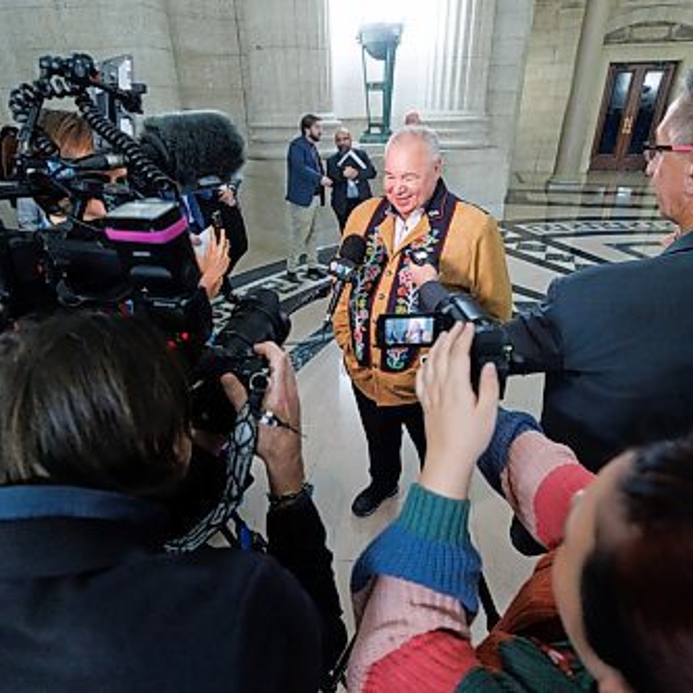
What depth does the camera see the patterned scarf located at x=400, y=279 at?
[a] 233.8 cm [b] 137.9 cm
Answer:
[a] 233.8 cm
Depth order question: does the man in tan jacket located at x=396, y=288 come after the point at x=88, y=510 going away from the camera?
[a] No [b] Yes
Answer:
[b] Yes
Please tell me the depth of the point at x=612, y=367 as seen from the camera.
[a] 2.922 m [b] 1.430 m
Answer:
[b] 1.430 m
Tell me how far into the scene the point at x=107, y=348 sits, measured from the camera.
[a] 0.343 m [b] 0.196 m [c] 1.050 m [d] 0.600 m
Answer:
[c] 1.050 m
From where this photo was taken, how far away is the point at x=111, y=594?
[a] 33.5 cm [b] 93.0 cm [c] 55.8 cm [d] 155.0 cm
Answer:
[b] 93.0 cm
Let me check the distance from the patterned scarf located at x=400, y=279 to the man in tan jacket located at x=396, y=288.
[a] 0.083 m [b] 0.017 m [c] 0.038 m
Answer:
[c] 0.038 m
